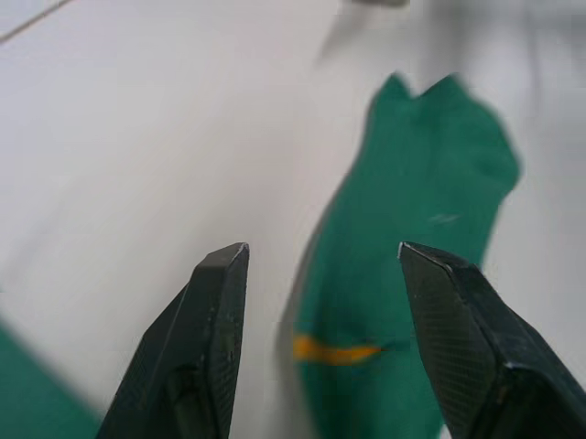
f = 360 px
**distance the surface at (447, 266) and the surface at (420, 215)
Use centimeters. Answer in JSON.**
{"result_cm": 10.5}

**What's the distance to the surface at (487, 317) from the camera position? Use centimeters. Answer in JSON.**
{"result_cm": 6.3}

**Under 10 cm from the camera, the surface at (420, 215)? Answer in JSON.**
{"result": false}

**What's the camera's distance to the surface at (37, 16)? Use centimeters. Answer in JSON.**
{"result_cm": 26.3}

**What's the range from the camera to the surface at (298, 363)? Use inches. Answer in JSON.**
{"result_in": 5.2}

